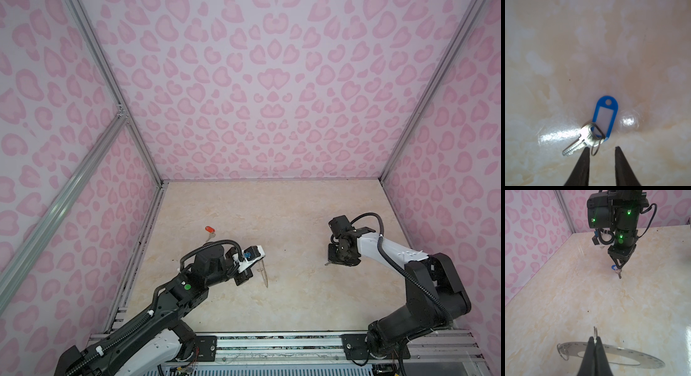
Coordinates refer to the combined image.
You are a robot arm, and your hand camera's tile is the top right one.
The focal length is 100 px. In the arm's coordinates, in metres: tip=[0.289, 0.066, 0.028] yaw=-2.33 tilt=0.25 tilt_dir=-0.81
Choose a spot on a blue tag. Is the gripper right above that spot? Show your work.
Blue tag: pixel (606, 115)
Spot straight below the gripper: (600, 139)
Gap right in the picture ≈ 0.006 m
Gap up in the picture ≈ 0.025 m
Picture right, in the arm's axes = (cos(yaw), sin(yaw)) = (cos(-2.33), sin(-2.33)) = (-0.688, -0.725)
Picture up, in the arm's axes = (-sin(yaw), cos(yaw)) = (0.725, -0.688)
Move = gap right × picture right + gap up × picture up = 0.006 × (-0.688, -0.725) + 0.025 × (0.725, -0.688) = (0.014, -0.022) m
Goal = tip + move = (0.289, 0.066) + (0.014, -0.022) = (0.303, 0.044) m
Length of the move = √(0.014² + (-0.022)²) = 0.026 m
Lined up (within 0.02 m)? 0.026 ≥ 0.02, so no
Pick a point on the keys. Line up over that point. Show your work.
Keys: pixel (576, 146)
Spot straight below the gripper: (600, 139)
Gap right in the picture ≈ -0.027 m
Gap up in the picture ≈ -0.009 m
Picture right, in the arm's axes = (cos(yaw), sin(yaw)) = (cos(-2.33), sin(-2.33)) = (-0.688, -0.725)
Picture up, in the arm's axes = (-sin(yaw), cos(yaw)) = (0.725, -0.688)
Move = gap right × picture right + gap up × picture up = -0.027 × (-0.688, -0.725) + (-0.009) × (0.725, -0.688) = (0.012, 0.026) m
Goal = tip + move = (0.289, 0.066) + (0.012, 0.026) = (0.301, 0.092) m
Length of the move = √(0.012² + 0.026²) = 0.029 m
Lined up to begin with (within 0.02 m)? 0.029 ≥ 0.02, so no
